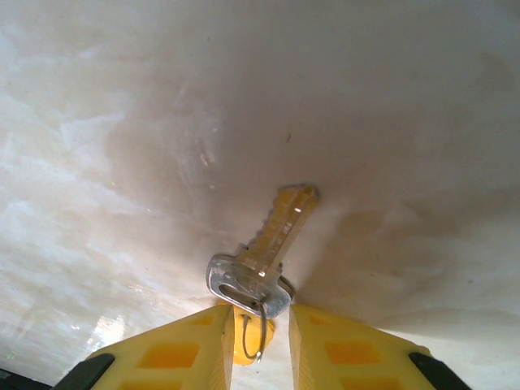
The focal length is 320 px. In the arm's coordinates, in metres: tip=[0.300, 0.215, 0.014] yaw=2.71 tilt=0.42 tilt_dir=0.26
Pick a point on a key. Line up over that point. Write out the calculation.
Key: pixel (278, 229)
Going straight down, the gripper lands at: (264, 313)
Error right in the image: about 0.001 m
Error up in the image: about 0.034 m
Image right, in the arm's axes = (cos(yaw), sin(yaw)) = (cos(2.71), sin(2.71)) = (-0.908, 0.418)
Image up, in the arm's axes = (-sin(yaw), cos(yaw)) = (-0.418, -0.908)
Move = error right * image right + error up * image up = 0.001 * (-0.908, 0.418) + 0.034 * (-0.418, -0.908) = (-0.015, -0.030) m
New position = tip + move = (0.300, 0.215) + (-0.015, -0.030) = (0.285, 0.185) m
Length of the move = sqrt((-0.015)^2 + (-0.030)^2) = 0.034 m
Lined up before the move (within 0.02 m)? 0.034 >= 0.02, so no
